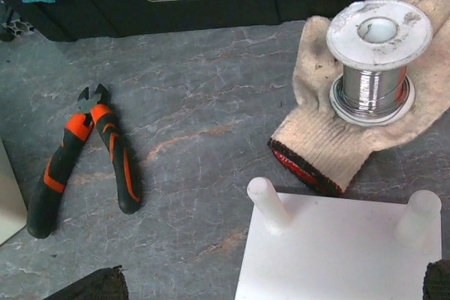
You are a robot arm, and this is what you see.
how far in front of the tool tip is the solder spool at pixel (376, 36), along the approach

Along where the gripper points, the separation between its tips and the solder spool is 15.0 centimetres.

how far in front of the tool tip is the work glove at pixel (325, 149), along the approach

Along where the gripper points, the separation between its tips and the work glove at pixel (325, 149) is 14.4 centimetres.

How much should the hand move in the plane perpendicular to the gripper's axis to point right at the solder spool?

The in-plane displacement between the gripper axis and the solder spool amounts to 6.8 centimetres right and 5.8 centimetres up.

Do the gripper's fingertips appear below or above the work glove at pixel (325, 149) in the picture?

The gripper's fingertips appear below the work glove at pixel (325, 149) in the picture.

